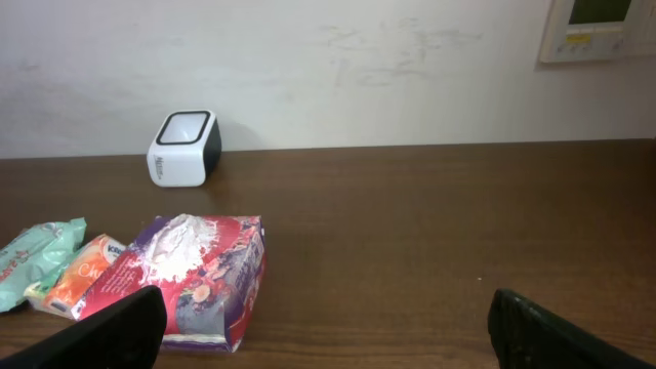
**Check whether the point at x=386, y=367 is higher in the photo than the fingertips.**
No.

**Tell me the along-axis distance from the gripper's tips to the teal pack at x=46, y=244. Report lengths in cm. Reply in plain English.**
In the gripper's forward direction, the gap from the tips to the teal pack at x=46, y=244 measures 21.3 cm.

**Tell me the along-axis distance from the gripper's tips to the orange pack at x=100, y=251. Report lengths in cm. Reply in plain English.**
In the gripper's forward direction, the gap from the tips to the orange pack at x=100, y=251 measures 18.4 cm.

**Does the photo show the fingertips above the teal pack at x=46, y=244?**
No.

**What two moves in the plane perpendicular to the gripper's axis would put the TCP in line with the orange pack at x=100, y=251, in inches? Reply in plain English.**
Aligning the claw with the orange pack at x=100, y=251 in the gripper's frame takes 8.4 in to the left and 4.6 in down.

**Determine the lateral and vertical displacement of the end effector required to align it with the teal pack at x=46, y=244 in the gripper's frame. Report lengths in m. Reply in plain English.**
To line the gripper up with the teal pack at x=46, y=244 in its own frame, it should move 0.293 m to the left and 0.130 m down.

